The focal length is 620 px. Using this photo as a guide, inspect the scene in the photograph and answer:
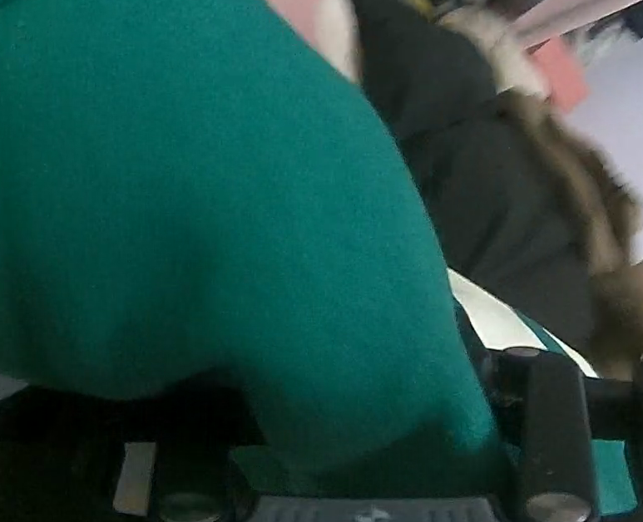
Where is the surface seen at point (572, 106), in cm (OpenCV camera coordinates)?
(78.7, -47.5, 181.6)

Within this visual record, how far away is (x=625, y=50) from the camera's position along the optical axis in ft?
5.884

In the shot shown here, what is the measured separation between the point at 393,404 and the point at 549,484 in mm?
24

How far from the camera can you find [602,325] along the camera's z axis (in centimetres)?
51.6

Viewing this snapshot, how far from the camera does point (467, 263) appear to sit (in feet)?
1.478

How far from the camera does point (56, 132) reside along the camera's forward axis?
68 mm

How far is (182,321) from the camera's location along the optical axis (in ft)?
0.252

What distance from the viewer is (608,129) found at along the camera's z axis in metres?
1.762

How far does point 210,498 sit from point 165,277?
2.7 cm

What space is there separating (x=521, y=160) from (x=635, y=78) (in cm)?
155.3

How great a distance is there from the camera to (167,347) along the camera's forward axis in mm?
78

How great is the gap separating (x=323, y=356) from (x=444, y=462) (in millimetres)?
25

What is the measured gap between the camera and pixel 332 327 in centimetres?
7.9

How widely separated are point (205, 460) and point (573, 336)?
475 mm

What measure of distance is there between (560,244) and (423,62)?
0.211 metres

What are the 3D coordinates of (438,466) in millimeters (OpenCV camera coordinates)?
(16, 30, 87)

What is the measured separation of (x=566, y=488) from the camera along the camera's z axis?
65 millimetres

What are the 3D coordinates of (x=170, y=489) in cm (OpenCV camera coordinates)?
(-1.8, 2.7, 6.9)
